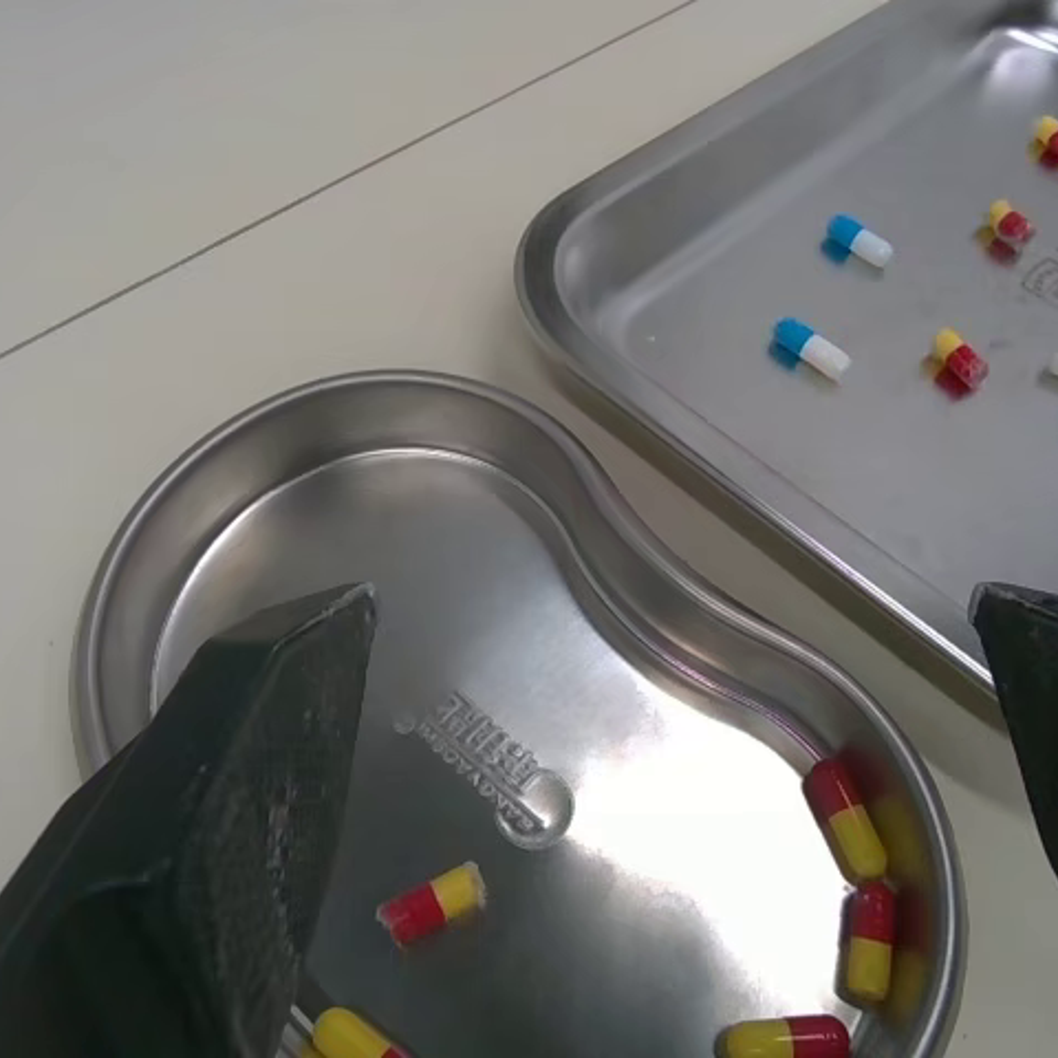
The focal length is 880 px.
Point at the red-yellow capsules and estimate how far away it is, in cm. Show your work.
Pixel: (435, 898)
Endpoints: (388, 929), (483, 881)
Size in the image = √((483 - 388)² + (929 - 881)²) = 106 px
Actual size ≈ 1.8 cm
Distance = focal length × actual size / size in the image = 880 × 1.8 / 106 = 14.9 cm
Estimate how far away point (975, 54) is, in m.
0.341
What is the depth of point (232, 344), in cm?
23.1
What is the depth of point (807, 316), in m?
0.255
